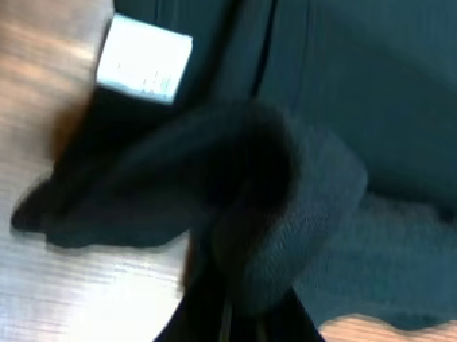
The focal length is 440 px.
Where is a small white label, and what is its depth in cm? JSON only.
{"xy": [144, 54], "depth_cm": 18.2}
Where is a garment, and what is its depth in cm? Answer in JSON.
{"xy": [426, 7], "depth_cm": 22.5}
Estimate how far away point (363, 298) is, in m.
0.234
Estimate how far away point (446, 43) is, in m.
0.233
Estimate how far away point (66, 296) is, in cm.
18.7
